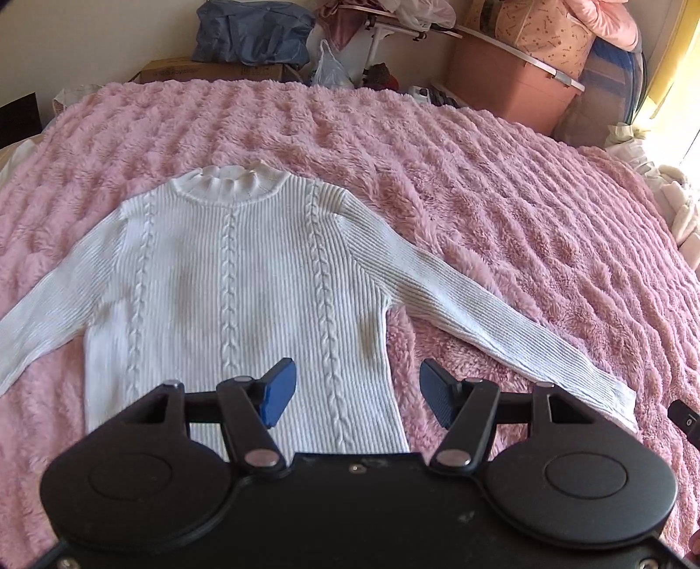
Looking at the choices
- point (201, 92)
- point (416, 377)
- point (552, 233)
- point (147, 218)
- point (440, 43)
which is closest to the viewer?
point (416, 377)

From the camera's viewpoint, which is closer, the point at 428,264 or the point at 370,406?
the point at 370,406

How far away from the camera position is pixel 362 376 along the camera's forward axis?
11.93 inches

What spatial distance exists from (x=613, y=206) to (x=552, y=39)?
746 millimetres

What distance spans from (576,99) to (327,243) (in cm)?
152.8

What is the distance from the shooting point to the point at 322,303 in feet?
1.116

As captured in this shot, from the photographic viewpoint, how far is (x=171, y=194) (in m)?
0.385

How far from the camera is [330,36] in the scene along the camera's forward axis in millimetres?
1230

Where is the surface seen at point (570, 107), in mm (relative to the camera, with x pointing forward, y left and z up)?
(1153, -1011, 851)

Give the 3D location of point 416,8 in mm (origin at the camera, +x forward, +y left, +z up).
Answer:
(903, -217, 1053)

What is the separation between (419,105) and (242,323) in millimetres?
835

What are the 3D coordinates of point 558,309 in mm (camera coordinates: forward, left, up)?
(411, -289, -37)

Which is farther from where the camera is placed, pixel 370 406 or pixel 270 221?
pixel 270 221

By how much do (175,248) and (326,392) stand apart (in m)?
0.240

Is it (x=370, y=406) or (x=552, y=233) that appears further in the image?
(x=552, y=233)

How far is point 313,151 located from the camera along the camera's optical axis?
481 mm

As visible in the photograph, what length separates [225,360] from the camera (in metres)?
0.280

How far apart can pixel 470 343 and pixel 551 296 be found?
0.182 metres

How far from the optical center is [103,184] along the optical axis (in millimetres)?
366

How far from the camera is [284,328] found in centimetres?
31.3

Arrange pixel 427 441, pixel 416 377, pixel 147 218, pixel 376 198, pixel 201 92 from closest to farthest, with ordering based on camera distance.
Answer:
1. pixel 427 441
2. pixel 416 377
3. pixel 147 218
4. pixel 376 198
5. pixel 201 92

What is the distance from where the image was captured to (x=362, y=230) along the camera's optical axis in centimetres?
40.6

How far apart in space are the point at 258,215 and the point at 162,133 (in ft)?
1.053
